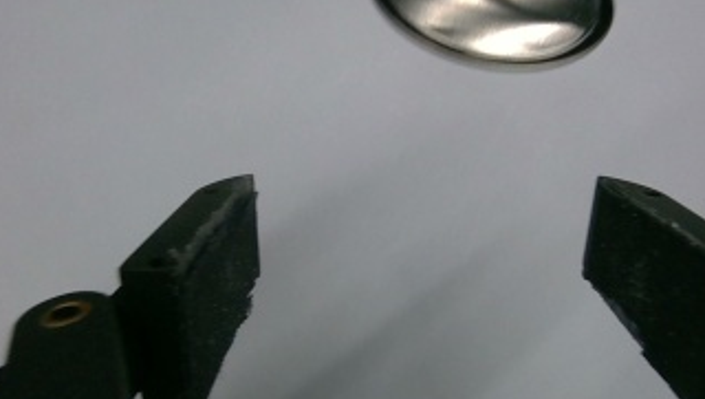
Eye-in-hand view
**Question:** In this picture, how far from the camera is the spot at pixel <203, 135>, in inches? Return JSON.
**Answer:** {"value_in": 8.8}

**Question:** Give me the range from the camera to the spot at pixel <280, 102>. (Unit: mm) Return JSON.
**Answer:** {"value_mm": 236}

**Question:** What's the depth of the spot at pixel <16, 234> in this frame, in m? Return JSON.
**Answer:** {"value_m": 0.199}

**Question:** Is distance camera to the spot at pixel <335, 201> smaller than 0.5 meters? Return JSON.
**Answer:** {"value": true}

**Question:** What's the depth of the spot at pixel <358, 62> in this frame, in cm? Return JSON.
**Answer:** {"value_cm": 25.0}

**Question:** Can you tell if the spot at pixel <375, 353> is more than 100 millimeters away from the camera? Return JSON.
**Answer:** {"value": true}

